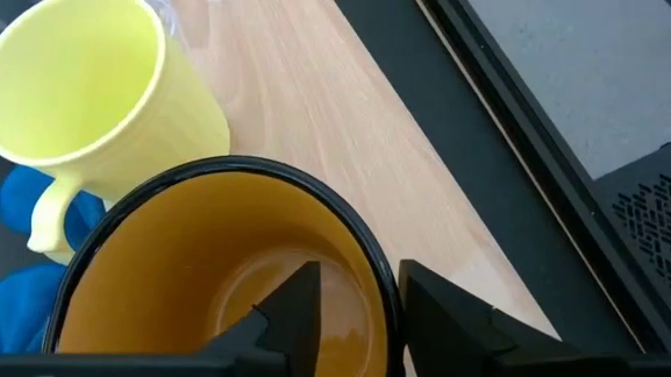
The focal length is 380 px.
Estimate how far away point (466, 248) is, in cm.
20.7
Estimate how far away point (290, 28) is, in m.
0.271
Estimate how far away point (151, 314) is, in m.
0.137
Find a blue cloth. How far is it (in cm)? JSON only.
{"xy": [22, 297], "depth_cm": 27.1}
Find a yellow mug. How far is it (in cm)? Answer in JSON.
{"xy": [97, 111], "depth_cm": 20.3}
